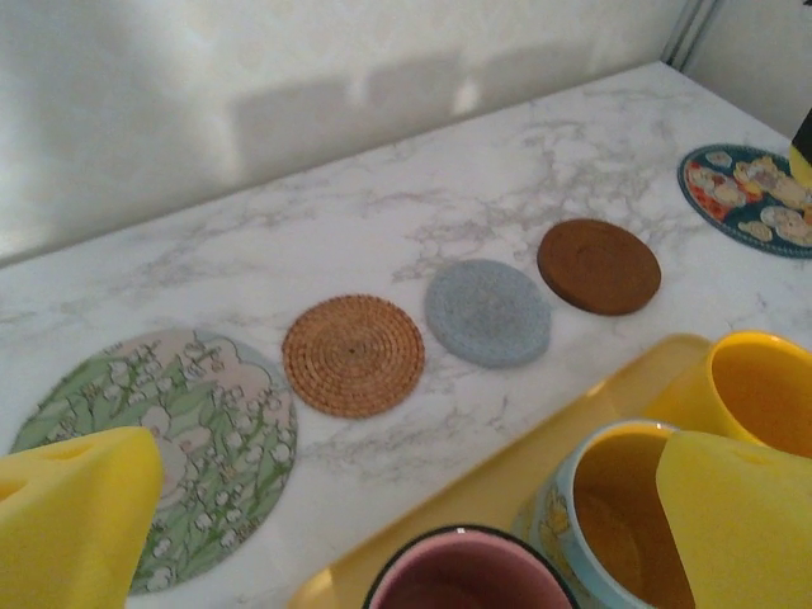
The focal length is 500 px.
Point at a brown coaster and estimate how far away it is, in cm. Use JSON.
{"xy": [598, 265], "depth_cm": 44.8}
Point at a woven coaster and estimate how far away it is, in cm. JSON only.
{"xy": [353, 355], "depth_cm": 37.7}
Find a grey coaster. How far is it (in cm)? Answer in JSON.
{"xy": [487, 312], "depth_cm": 40.9}
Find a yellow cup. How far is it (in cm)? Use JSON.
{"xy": [761, 393], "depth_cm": 31.2}
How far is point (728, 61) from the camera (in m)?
0.688
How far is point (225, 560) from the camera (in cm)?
29.2
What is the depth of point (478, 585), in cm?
26.0
